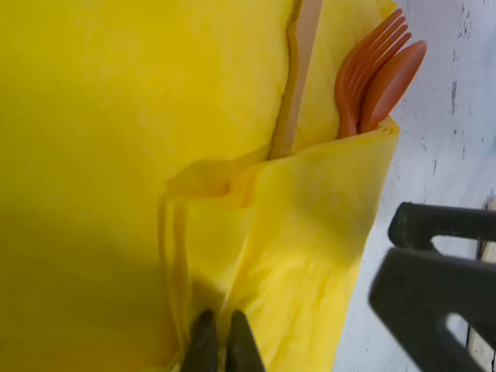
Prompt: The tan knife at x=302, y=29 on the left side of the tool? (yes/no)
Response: no

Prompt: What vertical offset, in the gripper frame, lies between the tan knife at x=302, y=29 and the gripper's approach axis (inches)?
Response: 2.7 in up in the wrist view.

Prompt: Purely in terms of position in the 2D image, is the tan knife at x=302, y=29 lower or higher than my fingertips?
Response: In the 2D image, the tan knife at x=302, y=29 appears higher than the fingertips.

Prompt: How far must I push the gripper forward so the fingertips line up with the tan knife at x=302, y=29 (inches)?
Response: About 2.3 in, forward only.

